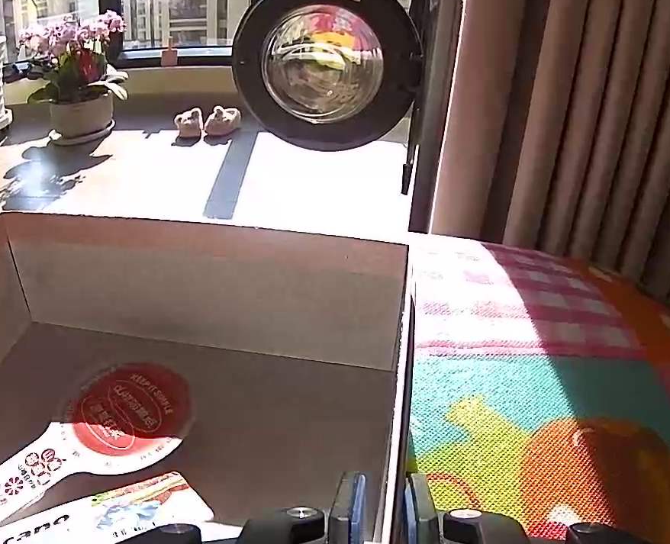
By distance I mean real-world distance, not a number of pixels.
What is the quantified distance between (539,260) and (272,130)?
1.244m

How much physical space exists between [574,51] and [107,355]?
429 mm

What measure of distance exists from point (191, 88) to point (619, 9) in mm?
2073

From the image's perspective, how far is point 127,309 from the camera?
0.846 feet

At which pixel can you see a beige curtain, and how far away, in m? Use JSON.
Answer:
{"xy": [587, 65], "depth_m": 0.441}

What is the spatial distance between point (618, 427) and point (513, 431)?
5.4cm

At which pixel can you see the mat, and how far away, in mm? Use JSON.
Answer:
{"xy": [563, 432], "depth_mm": 222}

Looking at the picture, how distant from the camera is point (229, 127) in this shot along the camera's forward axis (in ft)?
6.599

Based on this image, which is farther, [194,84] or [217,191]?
[194,84]

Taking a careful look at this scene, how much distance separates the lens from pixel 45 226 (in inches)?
9.60

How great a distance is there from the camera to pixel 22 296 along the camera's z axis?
263mm

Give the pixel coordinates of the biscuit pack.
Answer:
(67, 536)

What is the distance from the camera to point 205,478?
19.6cm

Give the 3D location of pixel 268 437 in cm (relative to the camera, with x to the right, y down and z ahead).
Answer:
(-2.6, 6.4, 21.5)

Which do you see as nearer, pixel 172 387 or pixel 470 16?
pixel 172 387

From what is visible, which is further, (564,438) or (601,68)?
(601,68)

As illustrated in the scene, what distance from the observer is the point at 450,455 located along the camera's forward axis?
21.0 centimetres

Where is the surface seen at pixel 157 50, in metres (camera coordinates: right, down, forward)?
(-0.772, -0.972, 2.261)

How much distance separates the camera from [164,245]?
0.786 feet

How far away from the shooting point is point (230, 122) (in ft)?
6.586
